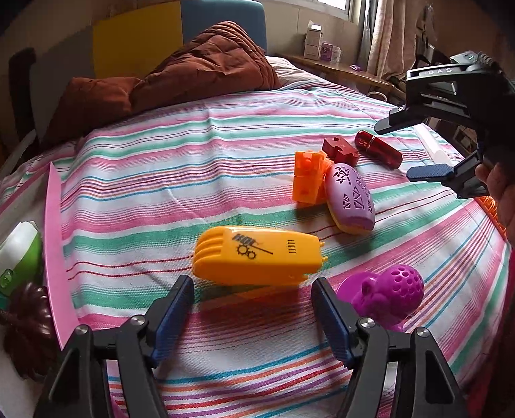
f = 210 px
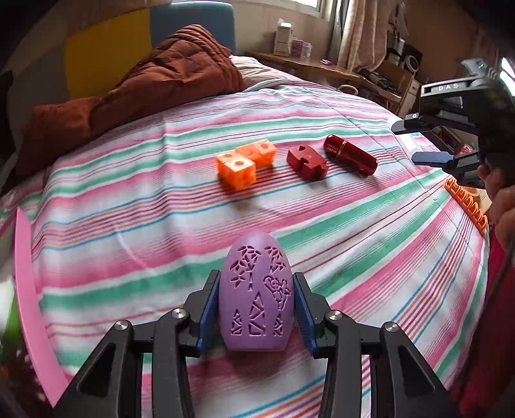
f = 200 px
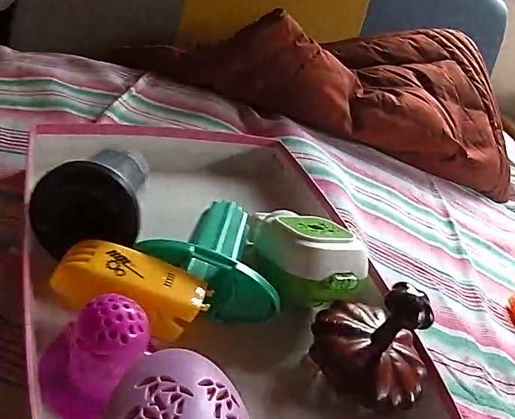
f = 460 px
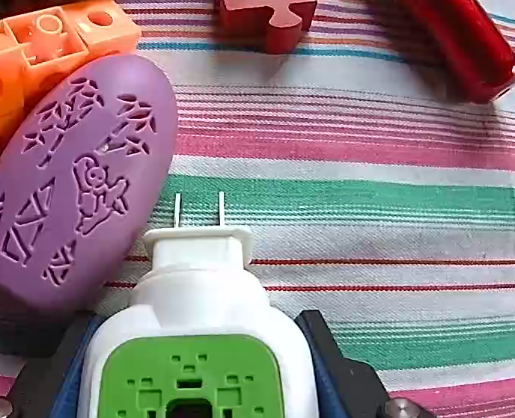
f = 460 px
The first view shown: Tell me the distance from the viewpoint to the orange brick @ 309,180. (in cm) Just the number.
15.0
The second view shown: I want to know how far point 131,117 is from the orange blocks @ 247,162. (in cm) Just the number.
23.3
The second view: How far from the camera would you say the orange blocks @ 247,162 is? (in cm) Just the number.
15.9
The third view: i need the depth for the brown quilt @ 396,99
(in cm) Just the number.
51.5
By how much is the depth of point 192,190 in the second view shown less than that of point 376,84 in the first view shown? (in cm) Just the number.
61.4
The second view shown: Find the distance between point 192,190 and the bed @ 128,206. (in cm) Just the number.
5.9
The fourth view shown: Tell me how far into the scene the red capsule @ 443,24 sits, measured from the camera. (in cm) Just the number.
13.6
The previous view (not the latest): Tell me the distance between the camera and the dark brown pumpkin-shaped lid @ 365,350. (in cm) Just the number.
19.0
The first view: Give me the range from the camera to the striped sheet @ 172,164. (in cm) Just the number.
19.0
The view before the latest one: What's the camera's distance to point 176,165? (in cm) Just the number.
32.1
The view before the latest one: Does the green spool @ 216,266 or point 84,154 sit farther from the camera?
point 84,154
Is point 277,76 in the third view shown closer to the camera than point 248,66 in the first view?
No.
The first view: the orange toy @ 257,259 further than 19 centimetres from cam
No.
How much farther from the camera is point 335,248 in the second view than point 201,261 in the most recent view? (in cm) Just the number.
3.7
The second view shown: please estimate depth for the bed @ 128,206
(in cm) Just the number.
14.7
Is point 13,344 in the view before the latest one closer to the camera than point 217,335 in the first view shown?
No.
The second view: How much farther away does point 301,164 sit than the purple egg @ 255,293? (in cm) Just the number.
9.6
